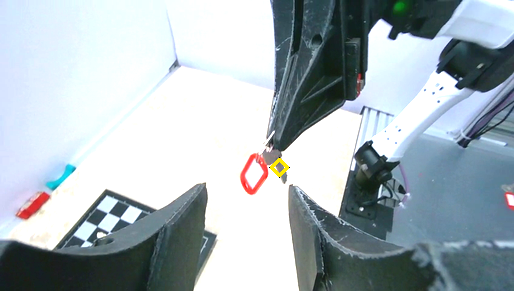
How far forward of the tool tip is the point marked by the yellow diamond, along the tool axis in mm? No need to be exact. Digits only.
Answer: 48
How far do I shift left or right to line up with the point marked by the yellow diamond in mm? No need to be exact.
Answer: right by 23
